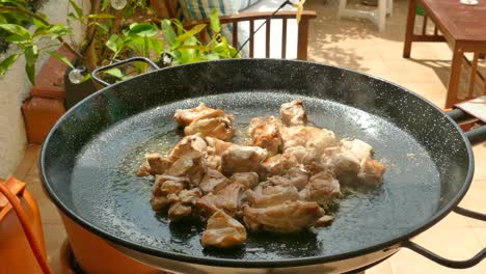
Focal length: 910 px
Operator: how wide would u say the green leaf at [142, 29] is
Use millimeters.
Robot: About 25 mm.
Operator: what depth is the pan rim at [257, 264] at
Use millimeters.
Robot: About 917 mm.
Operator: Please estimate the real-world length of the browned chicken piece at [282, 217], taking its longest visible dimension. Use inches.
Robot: About 3.5 in.
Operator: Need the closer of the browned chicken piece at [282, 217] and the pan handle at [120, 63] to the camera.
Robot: The browned chicken piece.
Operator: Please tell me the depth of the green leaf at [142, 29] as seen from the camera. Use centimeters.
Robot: About 166.4 cm.
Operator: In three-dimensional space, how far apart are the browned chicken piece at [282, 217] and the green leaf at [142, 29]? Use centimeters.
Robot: About 74.9 cm.
